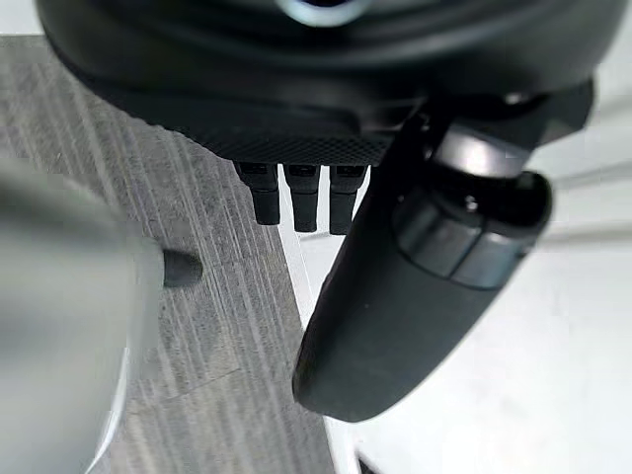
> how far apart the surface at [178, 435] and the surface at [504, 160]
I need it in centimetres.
66.8 cm
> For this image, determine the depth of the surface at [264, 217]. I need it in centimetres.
16.8 cm
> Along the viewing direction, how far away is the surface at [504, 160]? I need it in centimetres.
4.0 cm
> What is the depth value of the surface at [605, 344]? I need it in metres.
0.184 m
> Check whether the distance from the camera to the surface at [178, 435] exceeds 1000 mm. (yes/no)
no
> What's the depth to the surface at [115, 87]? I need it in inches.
1.8 in
